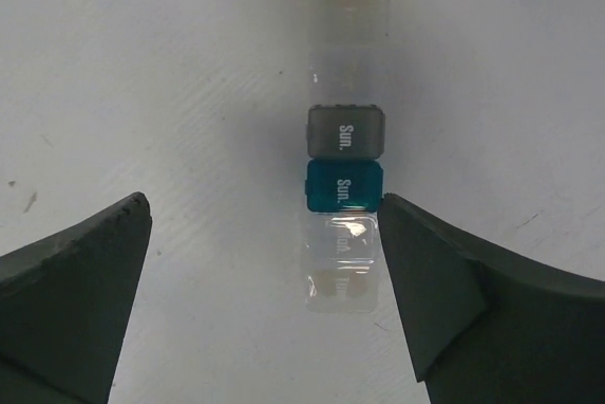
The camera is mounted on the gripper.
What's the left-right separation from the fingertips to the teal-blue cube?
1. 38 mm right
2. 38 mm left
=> 1
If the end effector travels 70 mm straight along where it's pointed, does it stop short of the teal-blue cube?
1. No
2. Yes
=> 1
